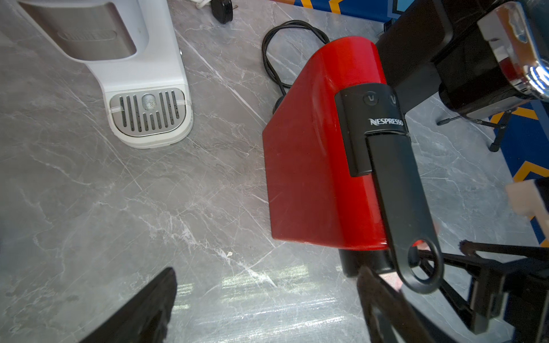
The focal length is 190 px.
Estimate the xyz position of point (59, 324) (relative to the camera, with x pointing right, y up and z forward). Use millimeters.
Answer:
(-245, -172, 225)

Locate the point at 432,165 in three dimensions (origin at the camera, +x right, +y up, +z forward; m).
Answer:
(0.370, 0.005, 0.431)

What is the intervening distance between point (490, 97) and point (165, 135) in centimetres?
42.3

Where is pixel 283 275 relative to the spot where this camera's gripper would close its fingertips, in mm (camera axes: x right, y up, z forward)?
(23, -105, 202)

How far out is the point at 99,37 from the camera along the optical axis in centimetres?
13.9

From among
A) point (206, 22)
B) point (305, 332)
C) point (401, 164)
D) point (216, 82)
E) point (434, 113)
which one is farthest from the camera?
point (434, 113)

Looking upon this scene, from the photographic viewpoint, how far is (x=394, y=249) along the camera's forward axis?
13.1 centimetres

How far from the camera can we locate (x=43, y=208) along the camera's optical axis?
0.249 m

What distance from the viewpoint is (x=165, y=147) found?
1.003ft

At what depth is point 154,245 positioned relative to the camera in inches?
10.54

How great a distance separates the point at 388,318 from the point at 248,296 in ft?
0.809

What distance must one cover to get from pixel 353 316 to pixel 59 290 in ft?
1.329

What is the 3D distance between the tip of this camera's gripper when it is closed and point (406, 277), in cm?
9.8

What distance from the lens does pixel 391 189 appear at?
140 mm

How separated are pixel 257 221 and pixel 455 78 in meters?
0.332

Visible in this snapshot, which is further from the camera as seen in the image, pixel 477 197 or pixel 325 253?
pixel 477 197

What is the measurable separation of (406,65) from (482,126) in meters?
0.418

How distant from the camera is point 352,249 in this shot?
0.488 feet

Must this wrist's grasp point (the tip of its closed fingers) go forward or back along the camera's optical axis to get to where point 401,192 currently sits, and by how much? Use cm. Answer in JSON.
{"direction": "forward", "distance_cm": 4.5}

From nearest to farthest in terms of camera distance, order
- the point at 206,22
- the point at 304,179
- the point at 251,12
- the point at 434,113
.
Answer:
the point at 304,179 → the point at 206,22 → the point at 251,12 → the point at 434,113

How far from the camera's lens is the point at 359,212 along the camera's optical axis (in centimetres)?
14.5

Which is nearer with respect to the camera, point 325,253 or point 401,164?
point 401,164

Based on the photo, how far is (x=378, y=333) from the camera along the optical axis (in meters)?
0.082

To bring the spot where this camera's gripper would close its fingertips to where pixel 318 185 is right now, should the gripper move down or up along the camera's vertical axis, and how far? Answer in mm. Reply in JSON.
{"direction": "up", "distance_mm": 36}

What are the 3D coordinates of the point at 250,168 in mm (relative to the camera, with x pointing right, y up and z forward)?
(-31, -1, 329)

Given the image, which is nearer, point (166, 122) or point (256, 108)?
point (166, 122)

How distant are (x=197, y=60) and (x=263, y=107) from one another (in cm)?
14.6
